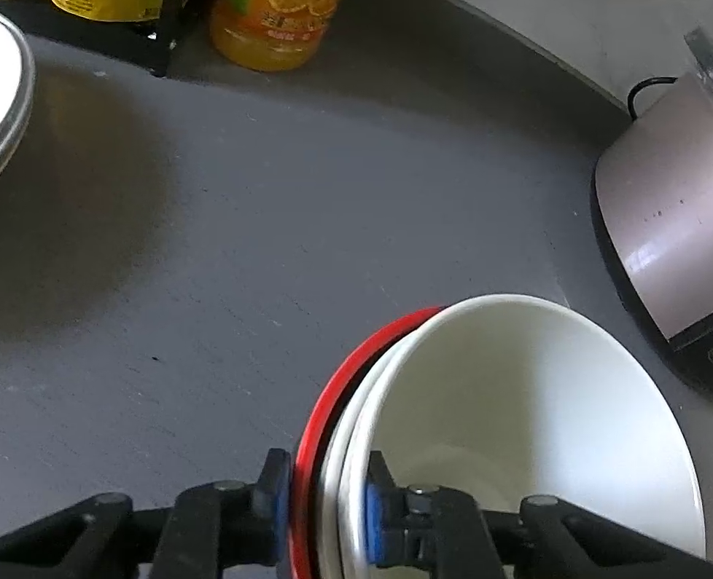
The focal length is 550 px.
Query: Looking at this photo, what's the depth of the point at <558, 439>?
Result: About 20.1 centimetres
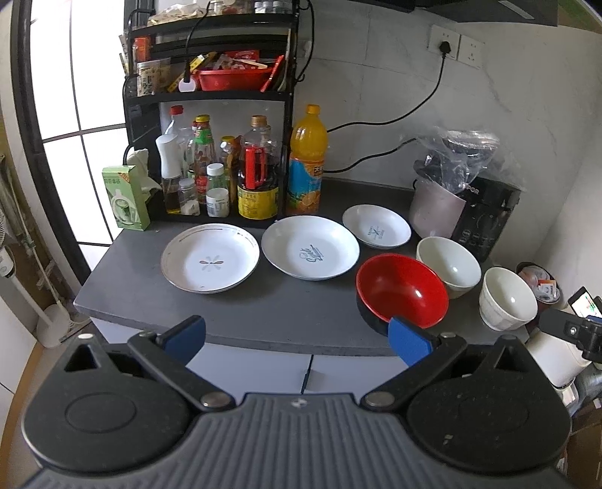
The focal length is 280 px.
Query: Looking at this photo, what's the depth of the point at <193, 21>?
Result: About 41.7 centimetres
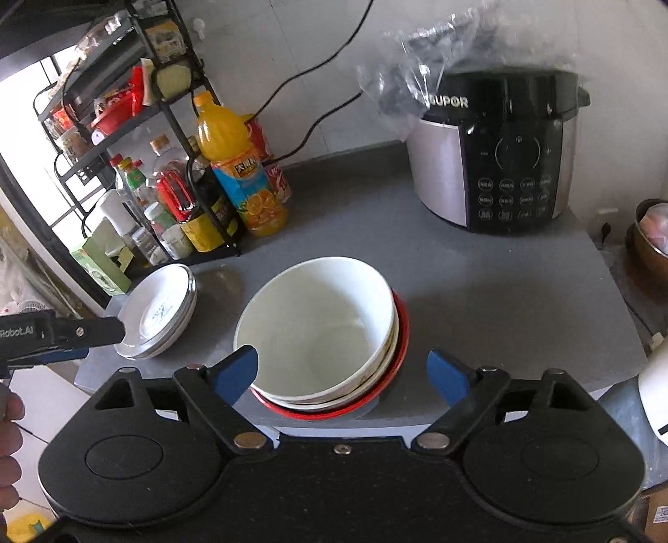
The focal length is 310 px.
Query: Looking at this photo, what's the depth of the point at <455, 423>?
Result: About 6.2 centimetres
